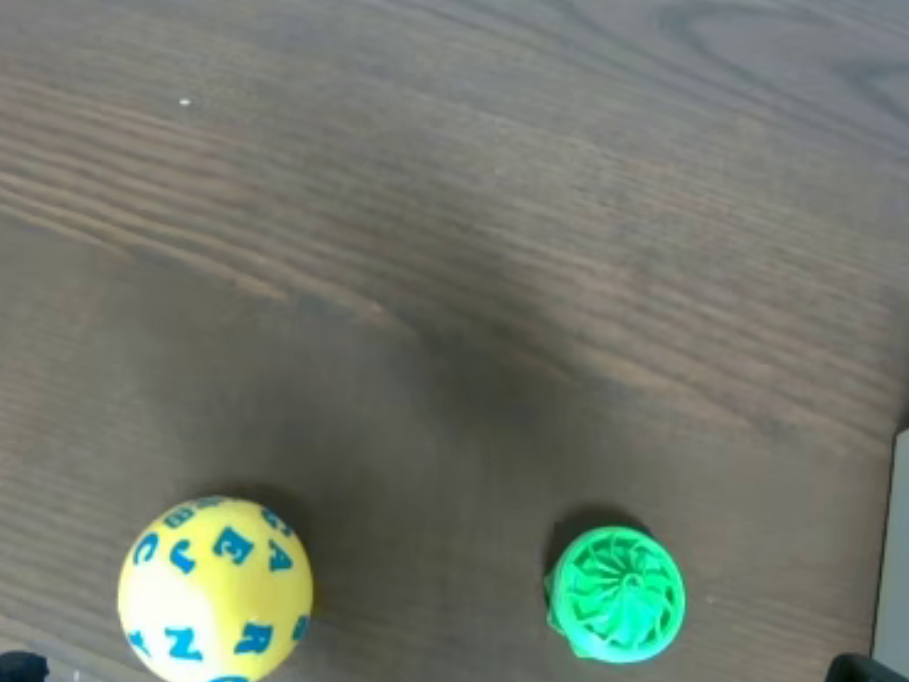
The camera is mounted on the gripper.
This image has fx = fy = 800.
Would you say the yellow lettered ball is wider than 2.8 cm?
Yes

In this picture, how far from the camera is the yellow lettered ball?
Depth: 25.3 cm.

